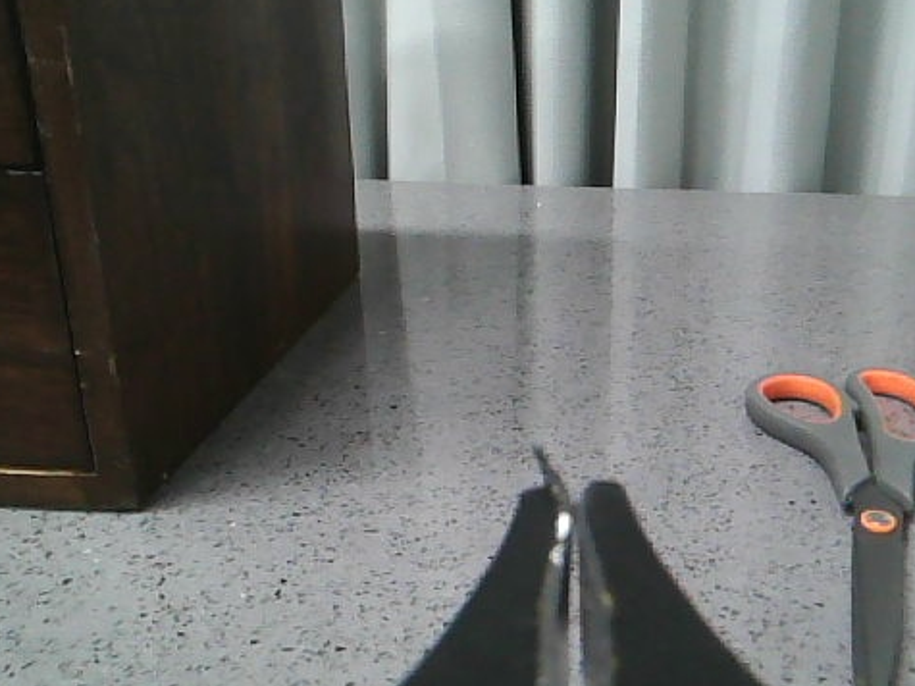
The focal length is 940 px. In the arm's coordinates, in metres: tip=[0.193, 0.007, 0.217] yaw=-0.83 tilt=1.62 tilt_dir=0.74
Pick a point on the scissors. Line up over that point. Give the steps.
Scissors: at (865, 500)
Going straight down, the gripper lands: below the picture
Gap right in the picture ≈ 0.095 m
Gap up in the picture ≈ 0.171 m
Picture right, in the arm's axes = (cos(yaw), sin(yaw)) = (cos(-0.83), sin(-0.83)) = (0.675, -0.738)
Picture up, in the arm's axes = (-sin(yaw), cos(yaw)) = (0.738, 0.675)
Move = gap right × picture right + gap up × picture up = 0.095 × (0.675, -0.738) + 0.171 × (0.738, 0.675) = (0.190, 0.045) m
Target = tip + move = (0.193, 0.007) + (0.190, 0.045) = (0.383, 0.052) m
Length of the move = √(0.190² + 0.045²) = 0.195 m
Lined up before moving (within 0.02 m)? 0.195 ≥ 0.02, so no
